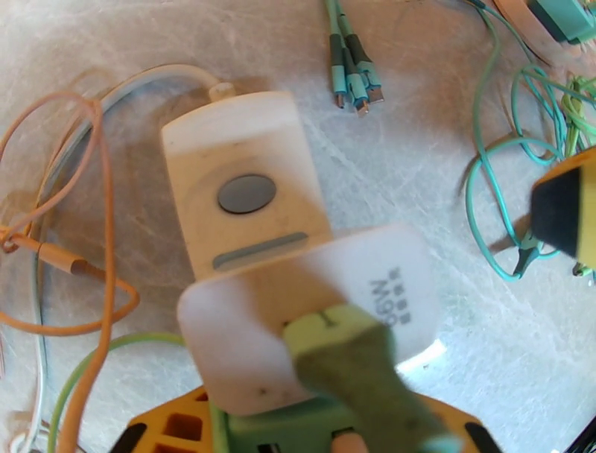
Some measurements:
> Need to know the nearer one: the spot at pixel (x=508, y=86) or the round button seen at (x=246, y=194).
The round button seen at (x=246, y=194).
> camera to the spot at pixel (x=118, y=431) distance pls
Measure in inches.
Approx. 4.9 inches.
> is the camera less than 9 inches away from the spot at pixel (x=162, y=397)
Yes.
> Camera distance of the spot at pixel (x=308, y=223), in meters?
Approx. 0.107 meters.
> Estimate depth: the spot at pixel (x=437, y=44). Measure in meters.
Approx. 0.142 meters.
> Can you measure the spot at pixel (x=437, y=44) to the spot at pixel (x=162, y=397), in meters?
Approx. 0.244 meters.
